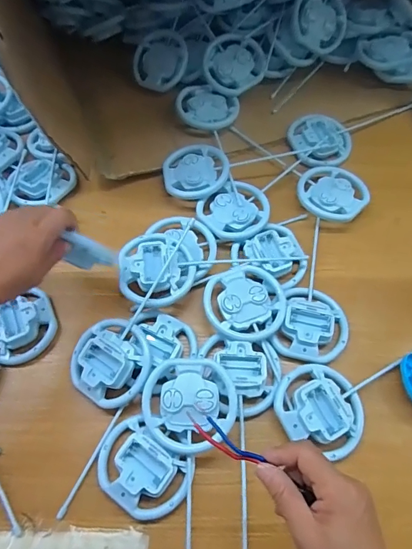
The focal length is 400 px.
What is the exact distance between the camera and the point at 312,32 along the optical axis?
66.5 centimetres

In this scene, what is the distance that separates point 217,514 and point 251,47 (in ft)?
2.223

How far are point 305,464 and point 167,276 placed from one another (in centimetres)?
27.3

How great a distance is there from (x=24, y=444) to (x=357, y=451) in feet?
1.259

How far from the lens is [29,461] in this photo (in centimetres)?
46.0

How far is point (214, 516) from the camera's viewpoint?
16.75 inches

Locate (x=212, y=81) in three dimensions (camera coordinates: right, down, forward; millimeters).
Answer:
(10, -324, 672)

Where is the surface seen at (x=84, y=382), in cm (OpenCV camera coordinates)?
(-14.2, 12.7, 46.7)

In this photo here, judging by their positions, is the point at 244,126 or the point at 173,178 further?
the point at 244,126

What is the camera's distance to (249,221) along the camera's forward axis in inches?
22.36

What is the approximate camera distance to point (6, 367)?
0.504 metres

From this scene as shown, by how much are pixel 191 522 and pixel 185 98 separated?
0.603 metres

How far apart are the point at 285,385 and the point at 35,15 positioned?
0.758 m

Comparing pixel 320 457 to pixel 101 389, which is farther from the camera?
pixel 101 389

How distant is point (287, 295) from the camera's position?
0.528 m

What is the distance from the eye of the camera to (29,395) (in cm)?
49.7

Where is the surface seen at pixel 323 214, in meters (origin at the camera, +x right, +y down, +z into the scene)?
(0.167, -0.085, 0.577)

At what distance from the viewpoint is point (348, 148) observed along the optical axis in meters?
0.647

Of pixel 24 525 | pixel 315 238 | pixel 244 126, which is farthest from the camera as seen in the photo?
pixel 244 126

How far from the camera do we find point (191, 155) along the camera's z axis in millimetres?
611

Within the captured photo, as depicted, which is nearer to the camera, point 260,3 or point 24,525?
point 24,525

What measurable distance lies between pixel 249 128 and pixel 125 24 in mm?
329

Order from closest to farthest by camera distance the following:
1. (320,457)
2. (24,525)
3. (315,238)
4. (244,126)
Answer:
1. (320,457)
2. (24,525)
3. (315,238)
4. (244,126)
